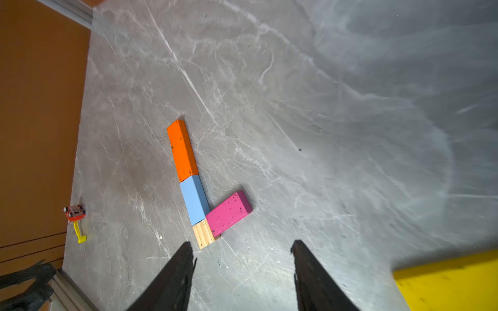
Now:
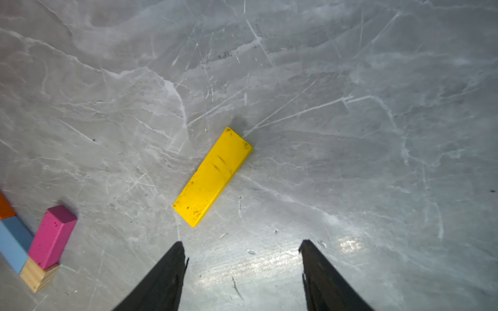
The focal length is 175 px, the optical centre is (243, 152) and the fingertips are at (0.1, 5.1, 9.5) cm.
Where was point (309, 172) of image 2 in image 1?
out of view
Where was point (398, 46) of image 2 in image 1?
out of view
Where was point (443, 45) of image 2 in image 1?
out of view
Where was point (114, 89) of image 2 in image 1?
[348, 108]
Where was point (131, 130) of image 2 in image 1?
[353, 162]
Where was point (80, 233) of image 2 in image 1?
[250, 224]
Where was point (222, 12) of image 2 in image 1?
out of view
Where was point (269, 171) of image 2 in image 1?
out of view
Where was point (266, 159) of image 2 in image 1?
out of view
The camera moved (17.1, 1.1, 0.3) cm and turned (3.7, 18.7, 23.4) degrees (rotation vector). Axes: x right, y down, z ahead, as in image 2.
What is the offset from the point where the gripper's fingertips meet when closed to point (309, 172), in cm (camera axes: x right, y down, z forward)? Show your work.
In image 1: out of view, so can't triangulate
Estimated depth ~ 15.8 cm
Right of the camera = (x - centre x) * depth / focal length = (309 - 243) * 15.8 / 175 = 6.0 cm
Down from the camera = (y - centre y) * depth / focal length = (172 - 152) * 15.8 / 175 = 1.8 cm
Offset = (right, down, depth) - fingertips = (6.0, 1.8, 15.8) - (0.1, 5.1, 9.5) = (5.9, -3.3, 6.3) cm
Between the fingers? no
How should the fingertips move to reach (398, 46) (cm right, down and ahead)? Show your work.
In image 1: out of view, so can't triangulate
Estimated depth ~ 14.5 cm
Right of the camera ~ 12.9 cm
Down from the camera ~ -8.2 cm
Offset = (right, down, depth) - fingertips = (12.9, -8.2, 14.5) - (0.1, 5.1, 9.5) = (12.8, -13.3, 5.0) cm
Between the fingers? no
